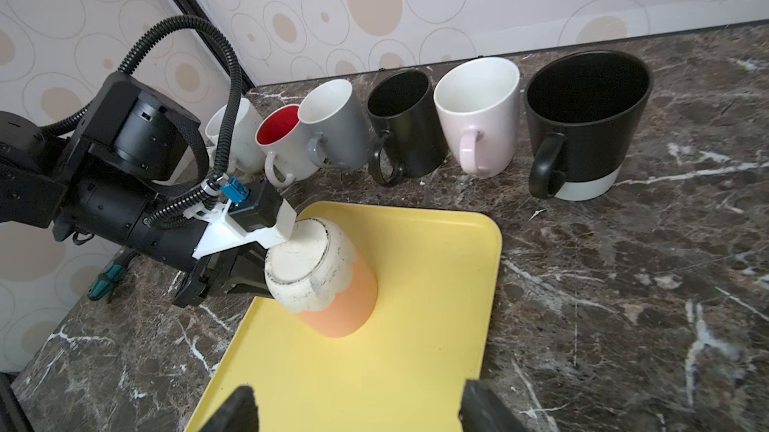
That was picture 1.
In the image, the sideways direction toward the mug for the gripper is right.
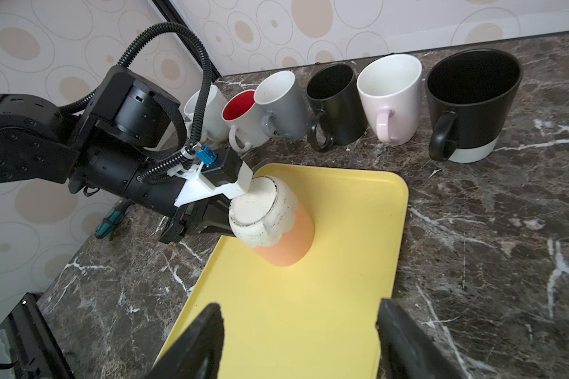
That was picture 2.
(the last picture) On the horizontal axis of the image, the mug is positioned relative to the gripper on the right.
